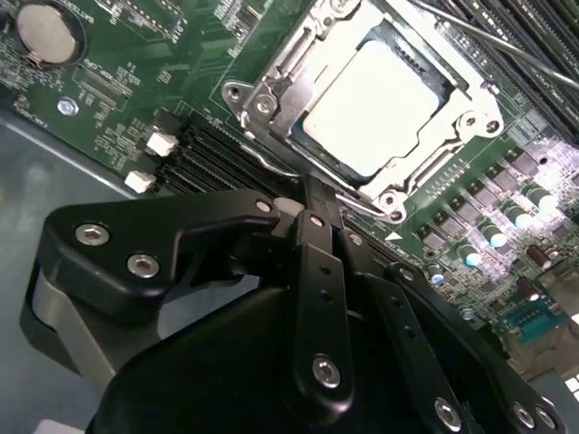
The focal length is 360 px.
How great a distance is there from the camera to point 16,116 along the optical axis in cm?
15.2

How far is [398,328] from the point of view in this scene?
0.270 ft

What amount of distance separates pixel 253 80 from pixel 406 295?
101 mm

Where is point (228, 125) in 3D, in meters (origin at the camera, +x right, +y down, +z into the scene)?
(-0.026, -0.039, 0.155)

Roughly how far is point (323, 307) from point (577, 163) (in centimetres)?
15.7

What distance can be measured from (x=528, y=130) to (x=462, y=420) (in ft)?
0.451

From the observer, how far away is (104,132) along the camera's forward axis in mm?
157

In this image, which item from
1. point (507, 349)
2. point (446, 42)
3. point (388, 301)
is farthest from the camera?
point (507, 349)

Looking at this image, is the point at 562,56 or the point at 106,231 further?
the point at 562,56

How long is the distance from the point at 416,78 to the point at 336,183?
5.5 cm

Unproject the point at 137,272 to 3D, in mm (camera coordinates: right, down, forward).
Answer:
(-29, 11, 68)

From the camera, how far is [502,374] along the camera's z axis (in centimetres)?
8.6

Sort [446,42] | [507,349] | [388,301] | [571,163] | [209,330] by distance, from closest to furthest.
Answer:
[209,330] → [388,301] → [446,42] → [571,163] → [507,349]

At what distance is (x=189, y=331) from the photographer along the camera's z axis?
0.068 metres

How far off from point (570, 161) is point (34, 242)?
265 mm

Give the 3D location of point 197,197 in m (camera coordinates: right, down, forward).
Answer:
(-0.025, -0.005, 0.099)

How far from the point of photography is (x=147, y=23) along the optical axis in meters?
0.135

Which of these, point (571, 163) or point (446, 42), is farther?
point (571, 163)

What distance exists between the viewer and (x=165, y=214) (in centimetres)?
8.7

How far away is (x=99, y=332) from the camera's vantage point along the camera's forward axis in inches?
2.58

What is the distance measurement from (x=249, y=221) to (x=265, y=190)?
6.8cm

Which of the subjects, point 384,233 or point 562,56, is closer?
point 562,56

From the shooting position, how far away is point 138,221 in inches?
3.19
